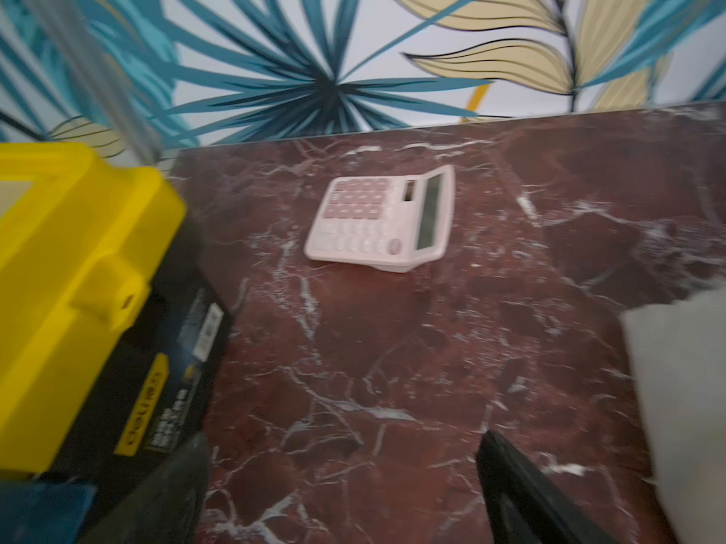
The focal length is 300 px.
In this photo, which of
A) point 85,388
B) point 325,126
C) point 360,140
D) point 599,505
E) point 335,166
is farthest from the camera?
point 325,126

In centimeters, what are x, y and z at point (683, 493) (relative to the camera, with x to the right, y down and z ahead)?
(18.8, 12.2, 19.2)

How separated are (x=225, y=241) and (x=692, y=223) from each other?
501 millimetres

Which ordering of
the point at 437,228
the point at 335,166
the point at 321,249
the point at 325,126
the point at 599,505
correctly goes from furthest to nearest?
the point at 325,126
the point at 335,166
the point at 321,249
the point at 437,228
the point at 599,505

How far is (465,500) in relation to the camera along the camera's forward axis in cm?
21.3

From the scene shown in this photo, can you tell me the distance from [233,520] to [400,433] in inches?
5.19

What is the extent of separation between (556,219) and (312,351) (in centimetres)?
29.1

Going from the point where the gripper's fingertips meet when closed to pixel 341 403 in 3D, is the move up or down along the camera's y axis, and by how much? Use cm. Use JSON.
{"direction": "down", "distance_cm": 5.1}

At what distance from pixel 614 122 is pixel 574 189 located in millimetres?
151

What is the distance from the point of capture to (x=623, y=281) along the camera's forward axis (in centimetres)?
30.2

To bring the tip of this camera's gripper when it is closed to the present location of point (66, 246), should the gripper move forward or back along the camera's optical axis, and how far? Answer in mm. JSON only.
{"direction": "forward", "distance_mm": 33}

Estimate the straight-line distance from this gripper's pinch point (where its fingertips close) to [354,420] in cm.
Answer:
15.9

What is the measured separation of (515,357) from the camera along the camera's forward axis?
0.266 metres

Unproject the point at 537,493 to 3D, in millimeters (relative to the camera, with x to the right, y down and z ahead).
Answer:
(39, 47, 72)

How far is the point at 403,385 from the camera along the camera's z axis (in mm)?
256

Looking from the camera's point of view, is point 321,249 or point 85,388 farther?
point 321,249

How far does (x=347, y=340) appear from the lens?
27.9cm

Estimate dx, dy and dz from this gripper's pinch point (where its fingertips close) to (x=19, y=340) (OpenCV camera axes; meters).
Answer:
(-0.129, -0.025, 0.015)

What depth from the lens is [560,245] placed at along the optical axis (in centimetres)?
32.7

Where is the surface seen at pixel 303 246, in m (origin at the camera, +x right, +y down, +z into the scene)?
(-0.067, -0.027, 0.339)

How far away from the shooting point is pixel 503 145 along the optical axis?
41.9 centimetres

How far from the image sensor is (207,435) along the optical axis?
0.784ft

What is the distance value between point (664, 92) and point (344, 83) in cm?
46.9

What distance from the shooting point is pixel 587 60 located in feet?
1.423

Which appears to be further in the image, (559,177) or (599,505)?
(559,177)

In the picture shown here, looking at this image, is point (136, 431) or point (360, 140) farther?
point (360, 140)

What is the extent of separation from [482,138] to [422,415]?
35.4cm
